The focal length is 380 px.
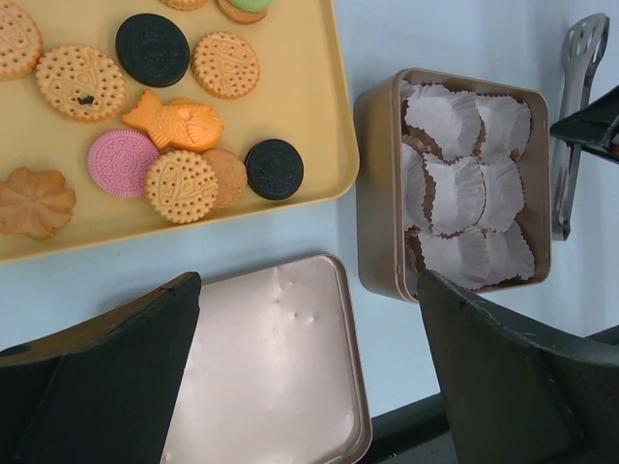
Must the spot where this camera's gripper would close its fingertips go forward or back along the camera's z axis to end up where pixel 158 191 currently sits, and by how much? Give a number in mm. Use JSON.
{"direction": "forward", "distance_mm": 94}

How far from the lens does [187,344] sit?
0.134 meters

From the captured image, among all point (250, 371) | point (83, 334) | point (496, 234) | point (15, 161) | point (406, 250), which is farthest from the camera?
point (496, 234)

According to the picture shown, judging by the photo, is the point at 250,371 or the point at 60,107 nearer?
the point at 60,107

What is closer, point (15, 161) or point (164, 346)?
point (164, 346)

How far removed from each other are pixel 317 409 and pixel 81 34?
1.060ft

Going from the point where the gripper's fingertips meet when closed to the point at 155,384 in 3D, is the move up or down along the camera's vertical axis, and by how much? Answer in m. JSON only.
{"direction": "down", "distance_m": 0.025}

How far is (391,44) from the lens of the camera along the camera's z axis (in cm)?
34.5

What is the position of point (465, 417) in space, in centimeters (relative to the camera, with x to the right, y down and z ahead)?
(4.3, 5.1, 10.5)

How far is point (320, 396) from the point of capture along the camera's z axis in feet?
1.043

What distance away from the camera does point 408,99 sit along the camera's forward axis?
32.8 cm

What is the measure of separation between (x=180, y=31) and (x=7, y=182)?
5.62 inches

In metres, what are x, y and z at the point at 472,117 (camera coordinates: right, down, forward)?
(0.150, -0.110, 0.353)

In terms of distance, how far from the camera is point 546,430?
0.070m

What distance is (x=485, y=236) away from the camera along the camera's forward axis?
365 mm

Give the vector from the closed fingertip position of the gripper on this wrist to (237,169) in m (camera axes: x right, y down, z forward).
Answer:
(-0.053, -0.065, 0.125)

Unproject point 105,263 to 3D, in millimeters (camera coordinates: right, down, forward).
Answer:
(-137, 19, 248)

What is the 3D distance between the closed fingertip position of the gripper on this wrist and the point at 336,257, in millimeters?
164

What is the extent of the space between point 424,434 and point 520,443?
13.36 inches

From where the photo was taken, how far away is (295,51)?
302mm

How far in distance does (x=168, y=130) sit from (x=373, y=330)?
0.237m

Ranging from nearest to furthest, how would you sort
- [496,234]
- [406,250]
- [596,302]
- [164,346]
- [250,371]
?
[164,346] → [250,371] → [406,250] → [496,234] → [596,302]

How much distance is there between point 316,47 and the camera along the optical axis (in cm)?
30.9

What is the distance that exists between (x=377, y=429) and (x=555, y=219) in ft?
0.983

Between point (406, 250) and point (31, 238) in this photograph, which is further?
point (406, 250)

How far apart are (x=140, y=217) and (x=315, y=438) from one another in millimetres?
227

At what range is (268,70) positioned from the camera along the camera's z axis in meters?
0.292
